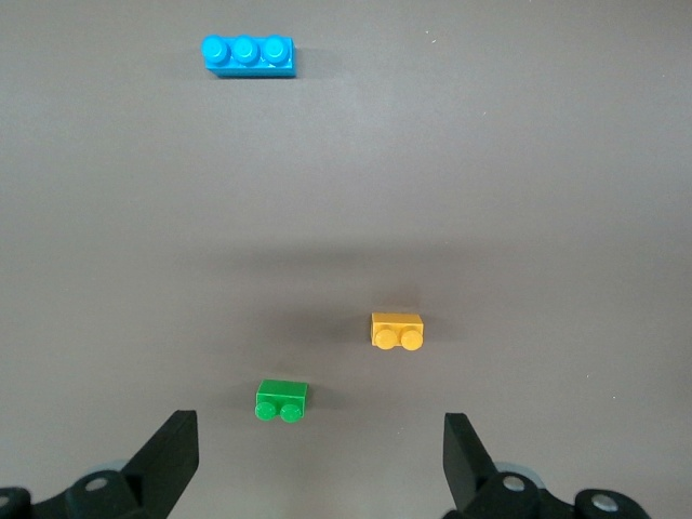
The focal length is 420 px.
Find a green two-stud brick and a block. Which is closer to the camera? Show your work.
Green two-stud brick: pixel (279, 397), depth ≈ 54.1 cm
Block: pixel (231, 56), depth ≈ 45.0 cm
Depths: 45.0 < 54.1
Answer: block
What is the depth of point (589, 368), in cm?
57.5
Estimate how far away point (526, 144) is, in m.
0.506
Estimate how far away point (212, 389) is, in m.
0.579
